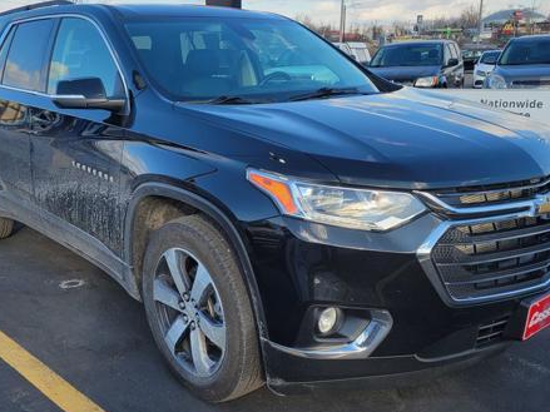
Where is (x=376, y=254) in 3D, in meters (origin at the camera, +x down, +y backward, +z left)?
(0.17, -2.27, -0.36)

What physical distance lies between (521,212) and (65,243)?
2.66 meters

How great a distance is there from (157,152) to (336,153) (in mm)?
900

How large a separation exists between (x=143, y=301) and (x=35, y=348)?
2.46ft

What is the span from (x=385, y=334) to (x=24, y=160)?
2.79 metres

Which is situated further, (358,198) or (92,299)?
(92,299)

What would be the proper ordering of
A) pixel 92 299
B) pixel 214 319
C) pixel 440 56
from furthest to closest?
1. pixel 440 56
2. pixel 92 299
3. pixel 214 319

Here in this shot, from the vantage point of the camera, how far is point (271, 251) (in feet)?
7.72

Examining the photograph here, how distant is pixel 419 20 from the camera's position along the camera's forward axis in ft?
196

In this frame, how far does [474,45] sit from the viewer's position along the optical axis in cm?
5223

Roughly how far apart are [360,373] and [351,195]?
690mm

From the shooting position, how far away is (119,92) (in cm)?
315

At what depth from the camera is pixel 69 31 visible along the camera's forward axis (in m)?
3.71

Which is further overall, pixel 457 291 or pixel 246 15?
pixel 246 15

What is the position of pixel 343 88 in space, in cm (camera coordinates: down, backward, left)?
(-67, -362, -39)

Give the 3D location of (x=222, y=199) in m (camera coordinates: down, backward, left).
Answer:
(-0.03, -2.50, 0.21)

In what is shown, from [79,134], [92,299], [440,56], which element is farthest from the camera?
[440,56]

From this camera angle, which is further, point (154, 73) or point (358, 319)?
point (154, 73)

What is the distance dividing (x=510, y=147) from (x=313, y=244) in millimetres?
1003

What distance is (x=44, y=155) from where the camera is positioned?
378 cm

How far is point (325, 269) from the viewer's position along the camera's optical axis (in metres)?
2.29

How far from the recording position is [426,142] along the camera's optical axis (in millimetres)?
2583

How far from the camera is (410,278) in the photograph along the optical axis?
2.29m
